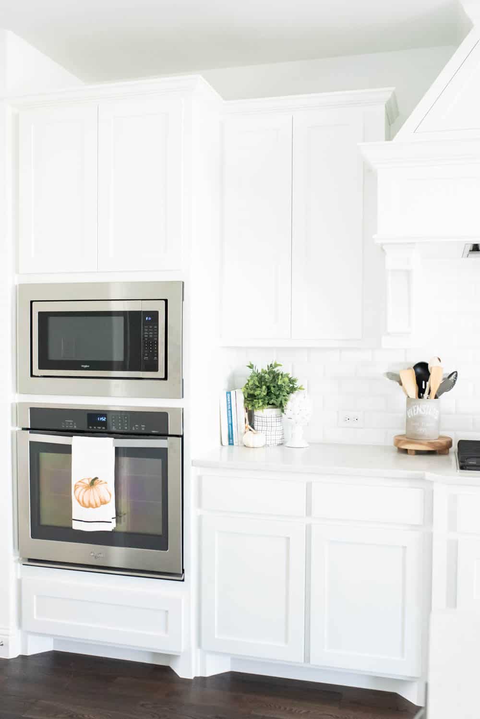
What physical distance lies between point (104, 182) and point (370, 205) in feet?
3.75

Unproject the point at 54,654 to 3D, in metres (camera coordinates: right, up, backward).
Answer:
(-0.83, -1.32, -3.02)

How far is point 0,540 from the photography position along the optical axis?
3.00 meters

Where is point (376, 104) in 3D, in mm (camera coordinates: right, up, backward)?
(586, 1096, -2922)

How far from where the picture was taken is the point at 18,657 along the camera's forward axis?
9.83 feet

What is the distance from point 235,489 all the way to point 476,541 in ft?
3.05

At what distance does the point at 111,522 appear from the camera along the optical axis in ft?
9.32

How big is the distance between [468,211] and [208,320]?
3.79 ft

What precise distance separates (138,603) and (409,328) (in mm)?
1597

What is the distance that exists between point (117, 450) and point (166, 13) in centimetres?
182

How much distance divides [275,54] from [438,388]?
68.6 inches

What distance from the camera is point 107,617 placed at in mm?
2873

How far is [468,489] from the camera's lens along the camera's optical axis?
248 cm

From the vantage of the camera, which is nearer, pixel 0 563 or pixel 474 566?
pixel 474 566

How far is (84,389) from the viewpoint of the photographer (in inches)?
113

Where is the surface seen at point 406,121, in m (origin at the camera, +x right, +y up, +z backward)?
(0.64, 0.92, -2.62)

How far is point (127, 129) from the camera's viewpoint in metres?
2.82

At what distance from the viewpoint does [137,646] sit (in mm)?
2842

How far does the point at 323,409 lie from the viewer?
3.28m

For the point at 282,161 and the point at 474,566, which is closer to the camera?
the point at 474,566

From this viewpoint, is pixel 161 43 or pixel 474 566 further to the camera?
pixel 161 43
